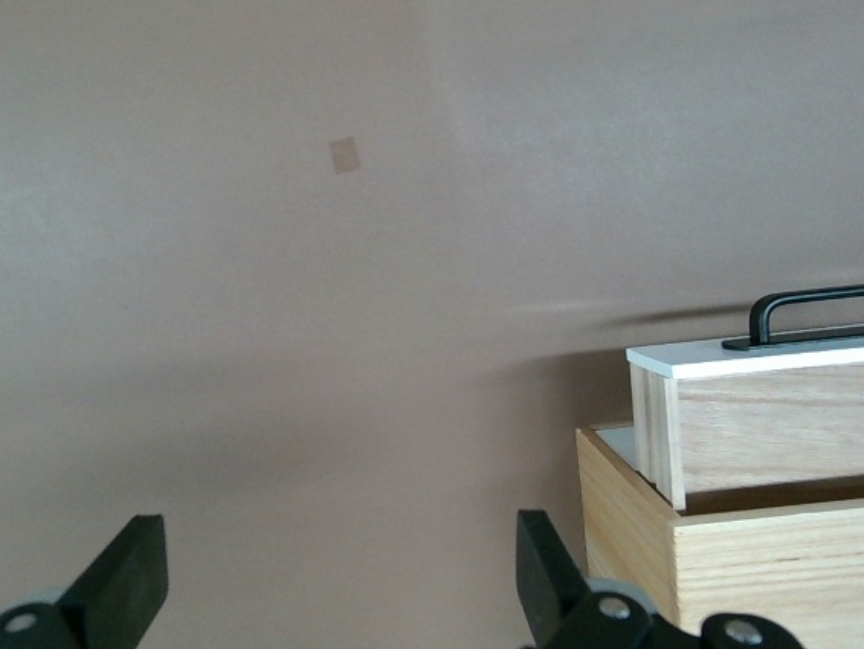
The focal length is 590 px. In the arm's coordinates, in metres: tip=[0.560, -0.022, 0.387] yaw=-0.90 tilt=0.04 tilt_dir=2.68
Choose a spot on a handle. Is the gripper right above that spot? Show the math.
Handle: pixel (768, 304)
Going straight down, the gripper lands at: (385, 322)
Gap right in the image ≈ 0.261 m
Gap up in the image ≈ 0.029 m
Image right, in the arm's axes = (cos(yaw), sin(yaw)) = (cos(-0.90), sin(-0.90)) = (0.622, -0.783)
Image up, in the arm's axes = (-sin(yaw), cos(yaw)) = (0.783, 0.622)
Move = gap right * image right + gap up * image up = 0.261 * (0.622, -0.783) + 0.029 * (0.783, 0.622) = (0.185, -0.186) m
New position = tip + move = (0.560, -0.022) + (0.185, -0.186) = (0.745, -0.208) m
Length of the move = sqrt(0.185^2 + (-0.186)^2) = 0.262 m
Lined up (within 0.02 m)? 0.262 >= 0.02, so no
